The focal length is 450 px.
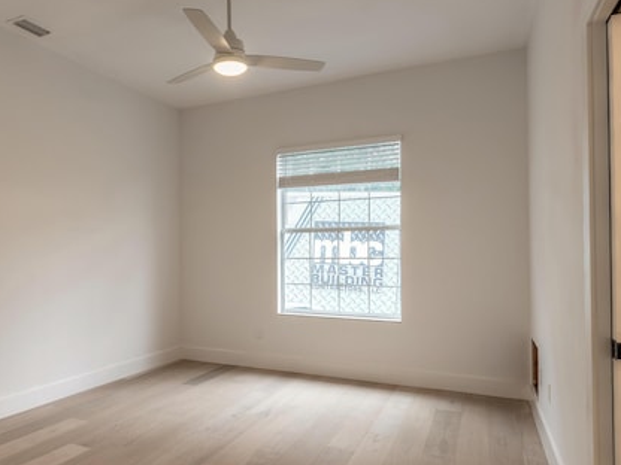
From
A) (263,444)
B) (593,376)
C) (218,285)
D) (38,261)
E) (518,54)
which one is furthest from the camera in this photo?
(218,285)

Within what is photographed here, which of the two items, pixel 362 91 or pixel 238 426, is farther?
pixel 362 91

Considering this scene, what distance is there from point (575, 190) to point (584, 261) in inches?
13.3

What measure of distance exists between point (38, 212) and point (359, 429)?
2918 millimetres

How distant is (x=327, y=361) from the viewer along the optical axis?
4398mm

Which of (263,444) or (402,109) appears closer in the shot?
(263,444)

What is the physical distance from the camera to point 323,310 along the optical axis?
4581 millimetres

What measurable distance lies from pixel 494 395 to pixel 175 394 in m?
2.67

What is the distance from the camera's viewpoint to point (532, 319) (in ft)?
12.4

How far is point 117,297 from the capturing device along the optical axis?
4.12 metres

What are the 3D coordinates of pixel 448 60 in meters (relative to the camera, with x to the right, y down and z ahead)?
(1.17, -1.49, 4.15)

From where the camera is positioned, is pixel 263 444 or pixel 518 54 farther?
pixel 518 54

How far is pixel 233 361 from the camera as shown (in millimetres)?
4740

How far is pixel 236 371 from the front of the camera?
177 inches

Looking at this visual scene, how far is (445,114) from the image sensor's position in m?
4.17

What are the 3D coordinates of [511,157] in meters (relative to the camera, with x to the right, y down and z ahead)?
(1.62, -0.61, 3.97)

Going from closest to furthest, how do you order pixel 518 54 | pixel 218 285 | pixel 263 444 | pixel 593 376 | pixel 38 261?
pixel 593 376 → pixel 263 444 → pixel 38 261 → pixel 518 54 → pixel 218 285

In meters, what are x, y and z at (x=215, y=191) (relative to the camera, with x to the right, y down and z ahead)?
(-1.07, -0.45, 4.96)

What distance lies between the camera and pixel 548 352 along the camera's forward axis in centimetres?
284

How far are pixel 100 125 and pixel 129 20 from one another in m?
1.20

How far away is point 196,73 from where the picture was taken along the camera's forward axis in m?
3.02

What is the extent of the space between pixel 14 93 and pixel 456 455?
394 cm

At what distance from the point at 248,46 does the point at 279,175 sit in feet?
4.61
